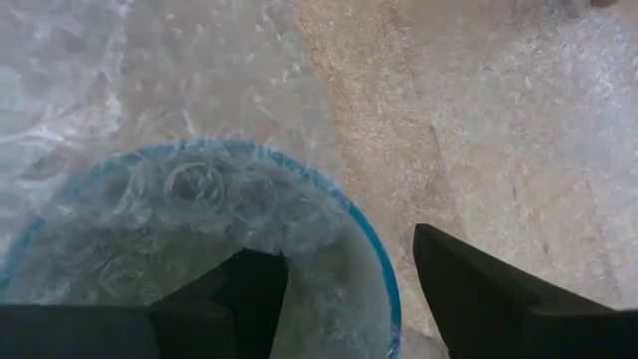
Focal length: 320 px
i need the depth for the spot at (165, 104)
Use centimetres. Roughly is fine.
Roughly 16 cm.

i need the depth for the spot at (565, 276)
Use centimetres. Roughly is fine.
Roughly 20 cm.

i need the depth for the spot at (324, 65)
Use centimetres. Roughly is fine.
Roughly 18 cm.

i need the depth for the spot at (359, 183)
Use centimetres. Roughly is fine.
Roughly 18 cm.

